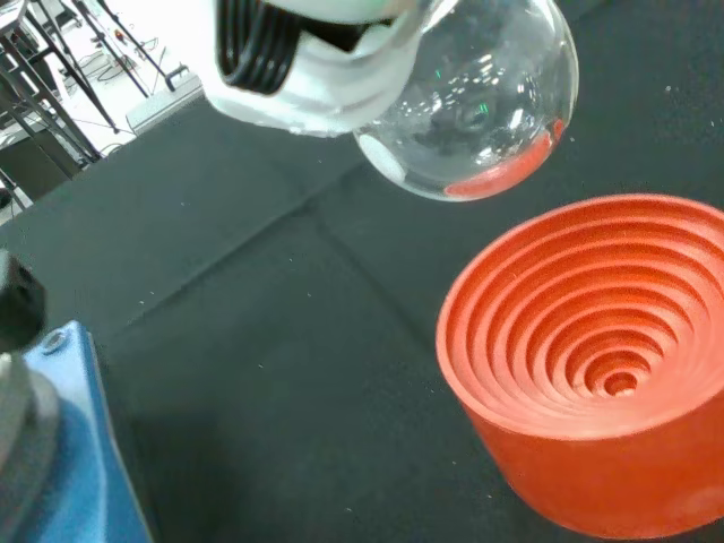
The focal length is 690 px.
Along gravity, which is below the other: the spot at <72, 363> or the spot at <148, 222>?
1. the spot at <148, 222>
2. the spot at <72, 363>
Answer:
1
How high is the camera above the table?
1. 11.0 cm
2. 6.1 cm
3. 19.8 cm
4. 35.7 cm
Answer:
3
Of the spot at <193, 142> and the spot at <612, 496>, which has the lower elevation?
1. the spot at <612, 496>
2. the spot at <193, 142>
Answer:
2
